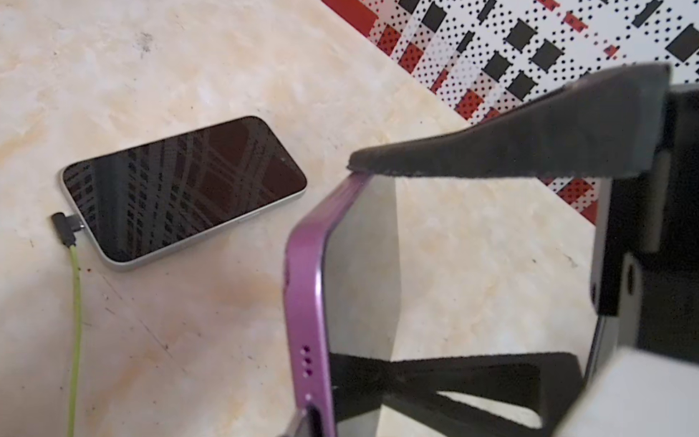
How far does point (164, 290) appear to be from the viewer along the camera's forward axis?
25.6 centimetres

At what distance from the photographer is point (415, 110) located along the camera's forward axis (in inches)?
18.45

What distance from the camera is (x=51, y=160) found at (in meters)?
0.270

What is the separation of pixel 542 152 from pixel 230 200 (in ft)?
0.716

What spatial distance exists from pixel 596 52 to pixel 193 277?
1.355ft

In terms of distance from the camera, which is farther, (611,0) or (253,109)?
(611,0)

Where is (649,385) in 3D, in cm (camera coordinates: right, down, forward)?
(4.1, 2.2, 7.1)

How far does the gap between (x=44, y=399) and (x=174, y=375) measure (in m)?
0.061

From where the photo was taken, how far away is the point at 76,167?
0.268 meters

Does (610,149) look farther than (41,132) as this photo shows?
No

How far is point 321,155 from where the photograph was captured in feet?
1.244

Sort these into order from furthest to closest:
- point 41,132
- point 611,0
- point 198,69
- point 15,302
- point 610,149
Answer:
point 611,0, point 198,69, point 41,132, point 15,302, point 610,149

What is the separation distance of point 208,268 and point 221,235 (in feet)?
0.084

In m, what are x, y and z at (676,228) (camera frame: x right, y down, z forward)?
(0.078, 0.003, 0.130)

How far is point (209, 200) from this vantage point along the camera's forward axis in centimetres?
29.8

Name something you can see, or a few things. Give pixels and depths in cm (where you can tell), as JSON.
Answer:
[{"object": "yellow-green cable", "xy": [75, 368]}, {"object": "black angled plug", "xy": [65, 227], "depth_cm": 24.7}, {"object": "silver-edged phone", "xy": [183, 188], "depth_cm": 29.4}]

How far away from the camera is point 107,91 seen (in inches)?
12.60

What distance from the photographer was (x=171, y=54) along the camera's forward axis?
36.8 centimetres
